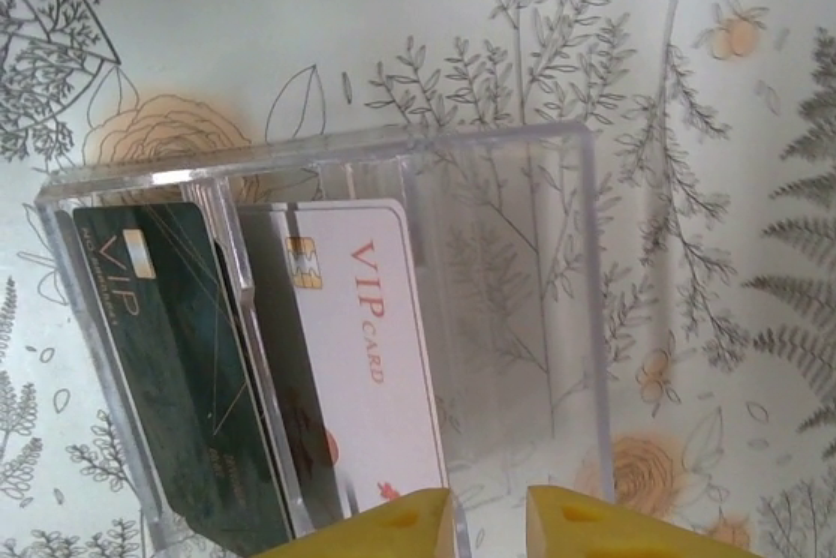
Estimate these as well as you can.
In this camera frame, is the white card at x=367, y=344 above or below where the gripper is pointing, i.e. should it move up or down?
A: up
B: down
A
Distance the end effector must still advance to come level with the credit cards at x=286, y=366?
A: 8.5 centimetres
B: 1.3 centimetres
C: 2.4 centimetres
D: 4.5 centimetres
D
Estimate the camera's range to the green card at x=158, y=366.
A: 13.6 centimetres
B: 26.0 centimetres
A
